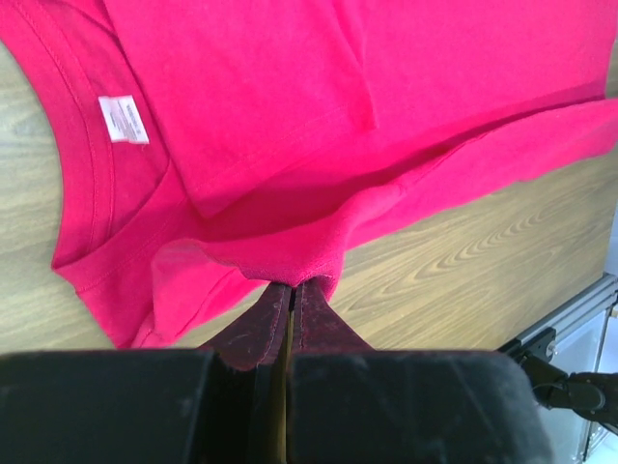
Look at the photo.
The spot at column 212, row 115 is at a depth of 25 cm.
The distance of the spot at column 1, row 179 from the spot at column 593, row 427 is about 122 cm.
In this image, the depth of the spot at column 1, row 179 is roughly 21 cm.
